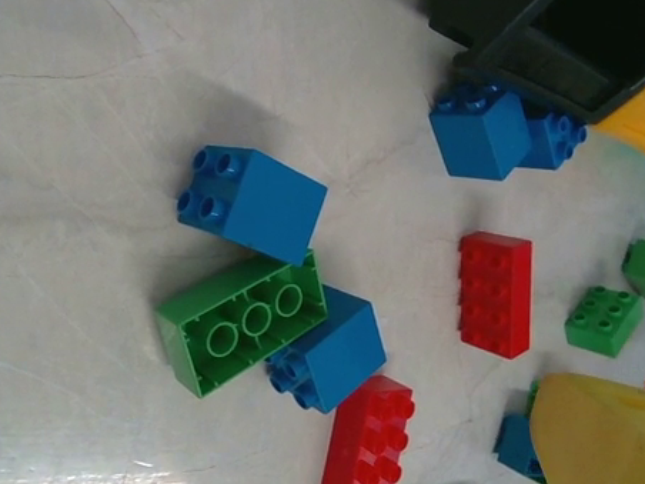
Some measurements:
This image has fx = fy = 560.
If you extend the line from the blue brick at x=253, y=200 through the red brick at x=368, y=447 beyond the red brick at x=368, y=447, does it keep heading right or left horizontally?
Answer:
right
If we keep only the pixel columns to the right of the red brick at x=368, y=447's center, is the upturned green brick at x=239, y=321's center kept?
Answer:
no
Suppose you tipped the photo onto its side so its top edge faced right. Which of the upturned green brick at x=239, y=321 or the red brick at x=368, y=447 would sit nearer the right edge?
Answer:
the upturned green brick
